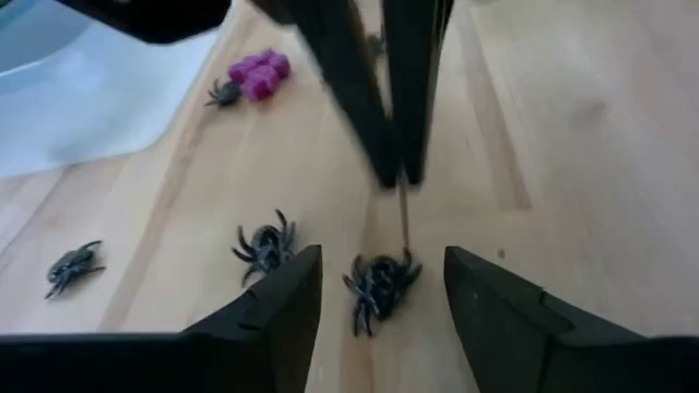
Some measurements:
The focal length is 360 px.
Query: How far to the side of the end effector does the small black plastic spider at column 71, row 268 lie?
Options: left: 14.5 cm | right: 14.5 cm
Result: left: 14.5 cm
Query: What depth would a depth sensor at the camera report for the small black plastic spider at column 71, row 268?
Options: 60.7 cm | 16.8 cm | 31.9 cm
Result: 16.8 cm
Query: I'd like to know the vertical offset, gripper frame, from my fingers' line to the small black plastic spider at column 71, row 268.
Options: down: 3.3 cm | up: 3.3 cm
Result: down: 3.3 cm
